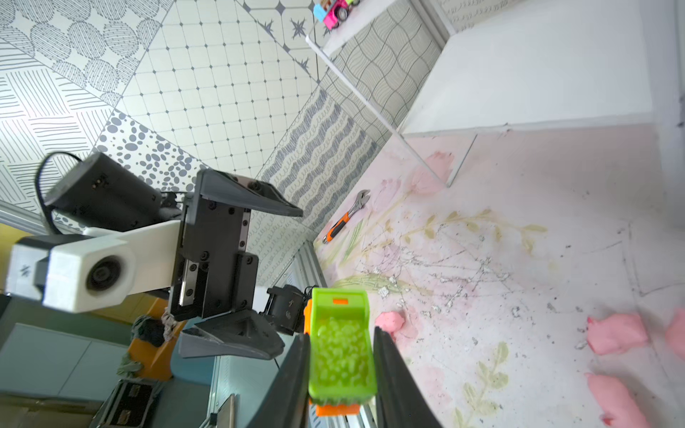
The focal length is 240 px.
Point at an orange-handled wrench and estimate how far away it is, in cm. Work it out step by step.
Location: (362, 197)
Endpoints: (327, 242), (368, 190)
Span in pixels = √((368 − 327)² + (242 − 190)²) = 66 px
True span ≈ 19.3 cm
Distance from the camera = focal length × true span / span in pixels = 240 × 19.3 / 66 = 70.2 cm
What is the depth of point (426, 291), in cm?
41.8
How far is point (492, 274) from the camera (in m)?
0.352
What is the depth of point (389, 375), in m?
0.071
